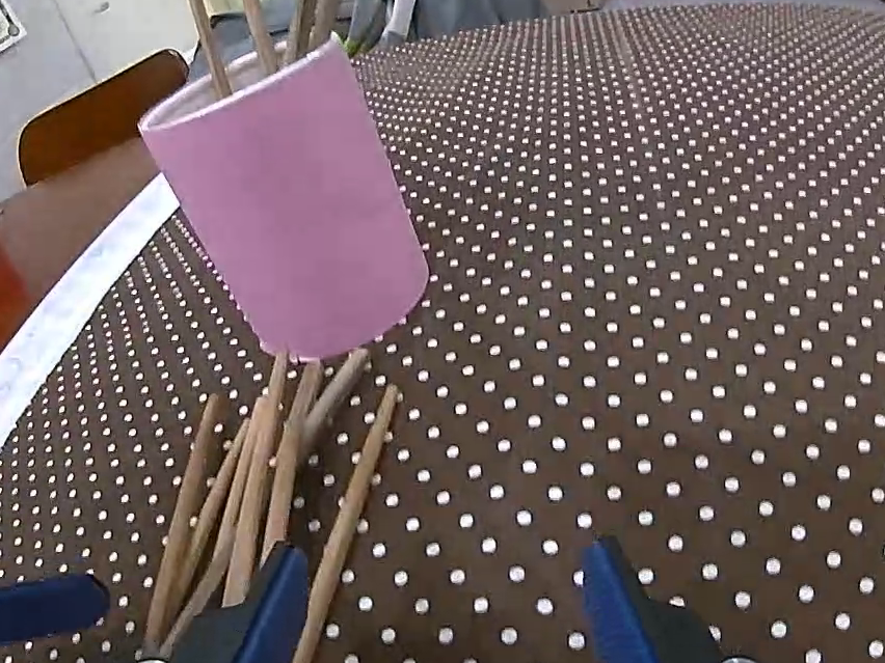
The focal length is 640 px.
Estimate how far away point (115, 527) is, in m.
0.217
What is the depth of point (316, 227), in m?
0.217
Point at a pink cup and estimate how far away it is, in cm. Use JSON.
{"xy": [284, 183], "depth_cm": 20.3}
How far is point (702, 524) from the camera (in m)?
0.156
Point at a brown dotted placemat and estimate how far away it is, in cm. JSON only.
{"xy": [768, 304], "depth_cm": 20.4}
